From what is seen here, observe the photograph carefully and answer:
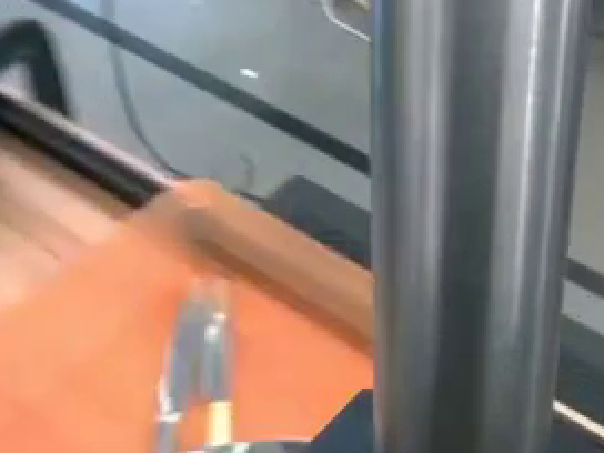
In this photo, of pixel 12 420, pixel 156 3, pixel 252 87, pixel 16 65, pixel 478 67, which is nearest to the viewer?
pixel 478 67

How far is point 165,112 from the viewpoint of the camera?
2.029 m

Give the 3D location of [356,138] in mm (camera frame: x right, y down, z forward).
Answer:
(154, -236, 1989)

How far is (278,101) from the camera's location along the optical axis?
2091 millimetres

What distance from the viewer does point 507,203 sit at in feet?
0.196

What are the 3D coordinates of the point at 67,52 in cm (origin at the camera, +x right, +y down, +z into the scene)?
(-66.4, -49.6, 220.5)

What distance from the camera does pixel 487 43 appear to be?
5.7 cm

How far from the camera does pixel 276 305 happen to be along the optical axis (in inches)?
19.03

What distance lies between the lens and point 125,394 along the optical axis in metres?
0.433

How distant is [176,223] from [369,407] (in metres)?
0.391

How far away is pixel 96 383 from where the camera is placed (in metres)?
0.438

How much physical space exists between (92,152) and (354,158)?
1.399 meters

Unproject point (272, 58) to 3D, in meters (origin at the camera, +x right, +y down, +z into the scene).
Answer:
(-0.081, -0.496, 2.231)

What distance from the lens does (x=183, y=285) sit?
49.1 cm

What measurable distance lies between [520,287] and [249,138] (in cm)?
192.7

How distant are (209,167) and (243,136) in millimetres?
151

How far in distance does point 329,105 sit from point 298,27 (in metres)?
0.399

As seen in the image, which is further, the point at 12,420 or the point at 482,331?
the point at 12,420

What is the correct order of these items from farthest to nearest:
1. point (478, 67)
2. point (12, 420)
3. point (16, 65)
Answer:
point (16, 65) > point (12, 420) > point (478, 67)

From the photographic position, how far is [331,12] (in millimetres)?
2428

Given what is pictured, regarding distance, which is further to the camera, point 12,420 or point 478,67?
point 12,420

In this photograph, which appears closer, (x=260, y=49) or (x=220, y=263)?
(x=220, y=263)
